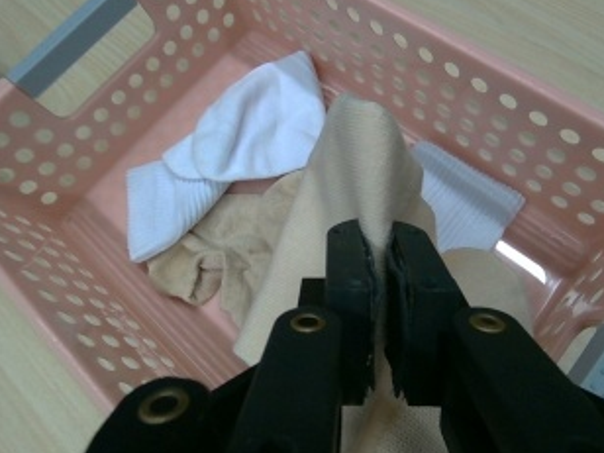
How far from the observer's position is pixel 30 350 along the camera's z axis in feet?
0.887

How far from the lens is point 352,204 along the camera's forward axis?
0.119m

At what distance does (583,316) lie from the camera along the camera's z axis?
162 mm

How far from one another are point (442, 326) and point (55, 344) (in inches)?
6.31

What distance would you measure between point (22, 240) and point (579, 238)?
29.2cm

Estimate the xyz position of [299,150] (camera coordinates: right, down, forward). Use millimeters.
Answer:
(-1, -46, 260)

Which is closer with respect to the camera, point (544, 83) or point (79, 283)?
point (544, 83)

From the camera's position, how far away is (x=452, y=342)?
0.224 feet

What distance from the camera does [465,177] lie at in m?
0.232

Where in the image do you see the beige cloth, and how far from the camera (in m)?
(353,161), 0.120 m

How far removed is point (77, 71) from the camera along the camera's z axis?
1.117ft

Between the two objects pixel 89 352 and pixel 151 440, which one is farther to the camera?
pixel 89 352

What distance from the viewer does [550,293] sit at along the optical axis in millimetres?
213

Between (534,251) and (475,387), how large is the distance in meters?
0.191

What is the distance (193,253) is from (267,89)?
11.4cm

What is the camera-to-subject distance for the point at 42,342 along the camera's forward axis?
10.65 inches

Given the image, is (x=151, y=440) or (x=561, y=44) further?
(x=561, y=44)

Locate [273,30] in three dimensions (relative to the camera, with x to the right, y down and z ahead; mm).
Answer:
(-19, -133, 291)
